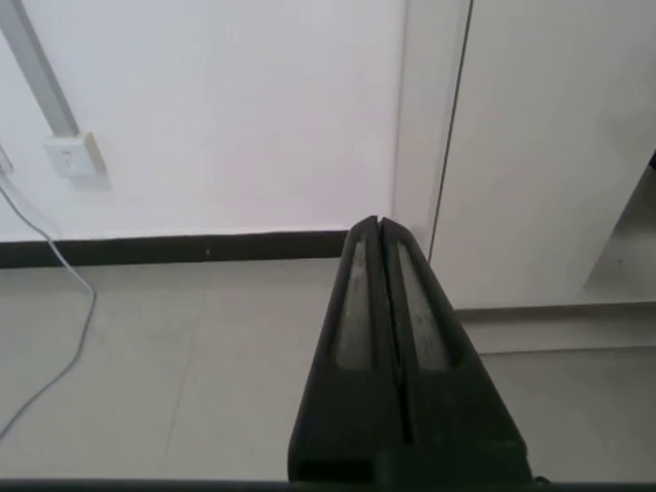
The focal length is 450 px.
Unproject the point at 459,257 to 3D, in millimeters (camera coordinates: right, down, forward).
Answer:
(139, 12, 469)

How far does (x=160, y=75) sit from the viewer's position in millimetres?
540

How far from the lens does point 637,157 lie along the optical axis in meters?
0.39

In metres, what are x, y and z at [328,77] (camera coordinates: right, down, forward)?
(0.000, -0.207, 0.546)

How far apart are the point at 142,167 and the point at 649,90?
1.905 feet

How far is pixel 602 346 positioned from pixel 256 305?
0.50 metres

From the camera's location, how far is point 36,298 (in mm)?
678

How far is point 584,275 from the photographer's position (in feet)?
1.64

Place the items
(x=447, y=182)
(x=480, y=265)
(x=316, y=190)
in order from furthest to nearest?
(x=316, y=190) → (x=480, y=265) → (x=447, y=182)

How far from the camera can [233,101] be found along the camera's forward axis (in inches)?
22.16

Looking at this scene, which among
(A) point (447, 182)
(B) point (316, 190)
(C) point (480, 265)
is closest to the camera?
(A) point (447, 182)

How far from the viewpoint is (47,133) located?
57.7cm

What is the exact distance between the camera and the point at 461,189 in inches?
16.01

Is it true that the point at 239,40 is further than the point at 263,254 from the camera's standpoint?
No

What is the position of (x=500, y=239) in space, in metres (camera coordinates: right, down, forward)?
(0.178, -0.006, 0.454)

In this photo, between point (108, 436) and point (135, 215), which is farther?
point (135, 215)

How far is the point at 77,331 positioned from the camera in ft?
2.09

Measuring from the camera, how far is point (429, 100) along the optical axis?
38.1cm

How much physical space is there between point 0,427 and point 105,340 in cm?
14.8

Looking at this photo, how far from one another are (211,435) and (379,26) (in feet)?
1.70

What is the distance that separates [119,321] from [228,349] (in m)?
0.17

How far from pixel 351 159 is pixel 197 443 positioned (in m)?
0.41

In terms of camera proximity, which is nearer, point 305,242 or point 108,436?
point 108,436
